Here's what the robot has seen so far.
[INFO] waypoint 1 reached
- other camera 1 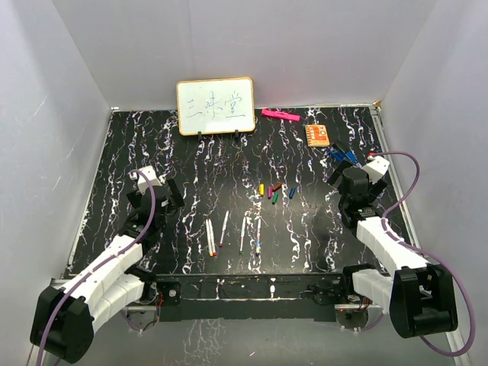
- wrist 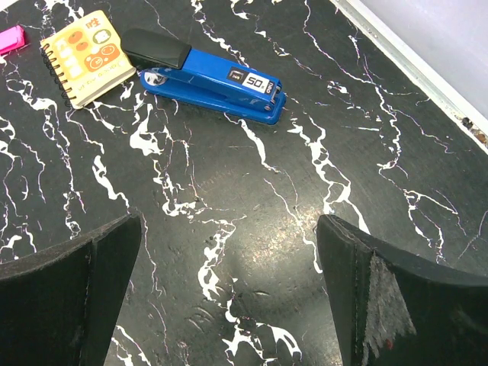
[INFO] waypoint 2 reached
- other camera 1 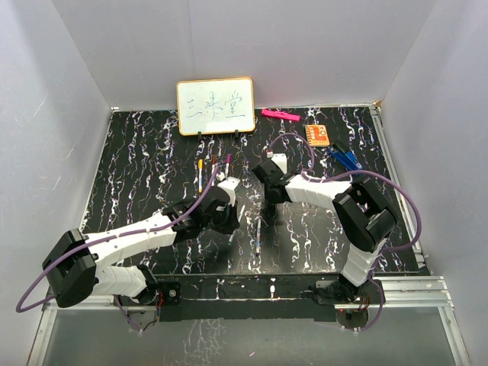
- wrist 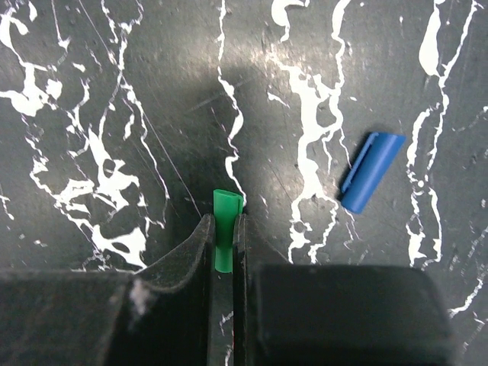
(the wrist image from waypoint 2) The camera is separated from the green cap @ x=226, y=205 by 141 mm.
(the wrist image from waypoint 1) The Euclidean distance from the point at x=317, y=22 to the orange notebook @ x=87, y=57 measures 246 mm.
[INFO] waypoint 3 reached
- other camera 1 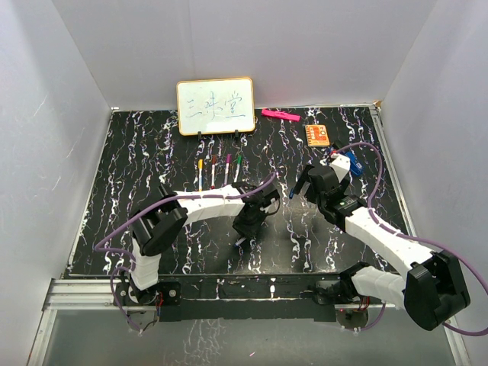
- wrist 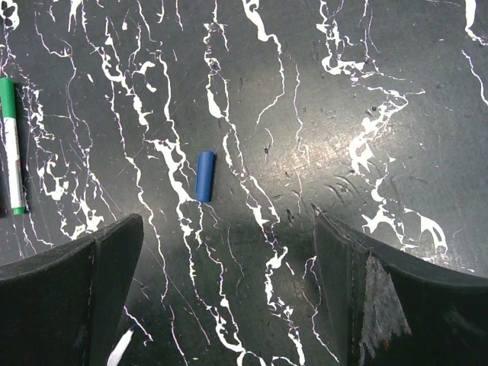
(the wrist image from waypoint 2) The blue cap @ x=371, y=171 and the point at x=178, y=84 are 97 mm apart.
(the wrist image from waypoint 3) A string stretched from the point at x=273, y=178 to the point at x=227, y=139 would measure 51 mm.
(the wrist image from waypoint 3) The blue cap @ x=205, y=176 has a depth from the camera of 246 mm.
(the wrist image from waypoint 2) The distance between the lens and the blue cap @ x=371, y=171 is 139 mm.
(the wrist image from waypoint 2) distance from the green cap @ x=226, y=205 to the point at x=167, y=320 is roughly 90 mm
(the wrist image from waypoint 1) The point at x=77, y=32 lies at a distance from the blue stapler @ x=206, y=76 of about 198 mm.
